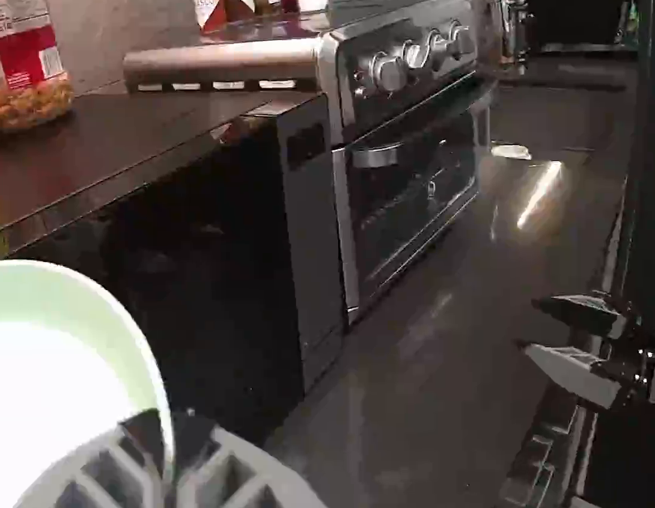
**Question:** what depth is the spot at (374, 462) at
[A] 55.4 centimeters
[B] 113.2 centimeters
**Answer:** [A]

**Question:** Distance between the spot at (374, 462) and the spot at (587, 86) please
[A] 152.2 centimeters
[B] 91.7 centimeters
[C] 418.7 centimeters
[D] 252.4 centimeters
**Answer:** [A]

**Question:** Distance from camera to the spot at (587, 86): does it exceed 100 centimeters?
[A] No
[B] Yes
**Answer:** [B]

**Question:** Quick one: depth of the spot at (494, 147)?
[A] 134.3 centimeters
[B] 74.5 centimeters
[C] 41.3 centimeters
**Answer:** [A]

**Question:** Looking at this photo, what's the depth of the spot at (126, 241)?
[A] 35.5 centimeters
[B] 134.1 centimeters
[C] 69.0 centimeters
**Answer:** [A]

